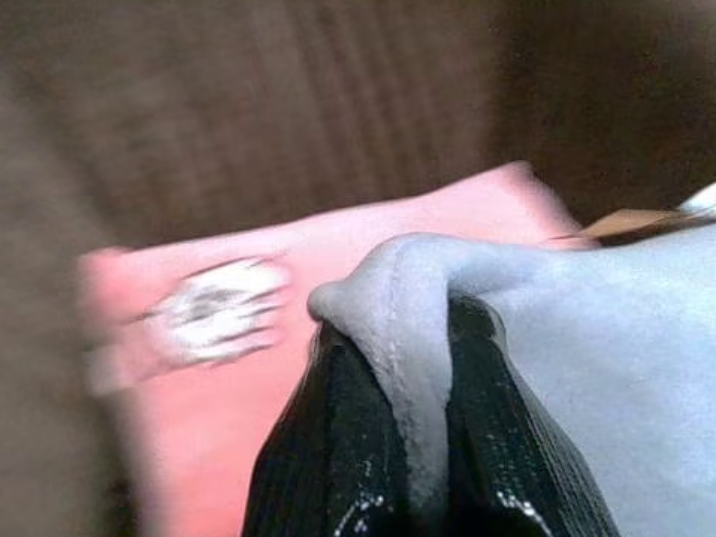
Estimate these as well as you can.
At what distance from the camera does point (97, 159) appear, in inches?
16.9
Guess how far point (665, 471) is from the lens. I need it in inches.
3.6
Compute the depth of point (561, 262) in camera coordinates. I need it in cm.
11.2
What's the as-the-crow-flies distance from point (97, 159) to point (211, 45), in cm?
12.4
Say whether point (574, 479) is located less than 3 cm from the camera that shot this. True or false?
False.
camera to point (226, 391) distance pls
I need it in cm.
37.6
